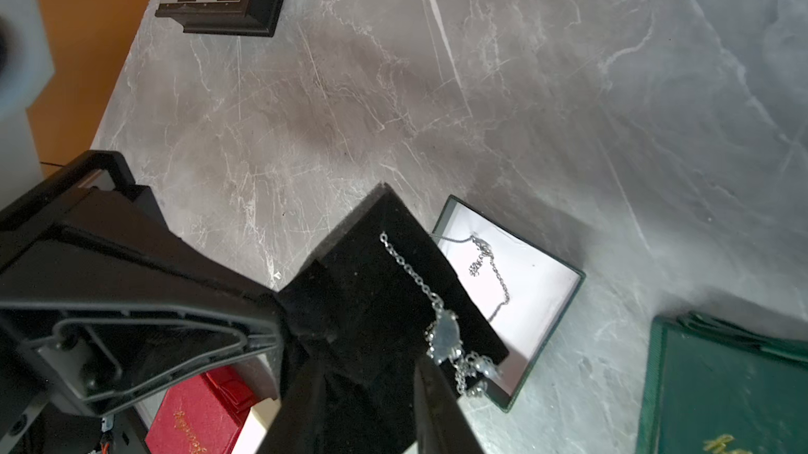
Sideways, where's the black velvet insert at pixel [360, 317] compared to the fingertips (centimetres)? Count right as positive.
=> -0.4
Does the end effector have to travel left to line up with the dark green jewelry box at pixel [760, 413]? (Y/N)
=> N
How far away from the viewer does the black velvet insert at pixel [360, 317] sit (centimetres)?
=> 11.7
Would moving the gripper 5 centimetres in its pointing direction leave it still before the dark green jewelry box at pixel [760, 413]? (Y/N)
=> N
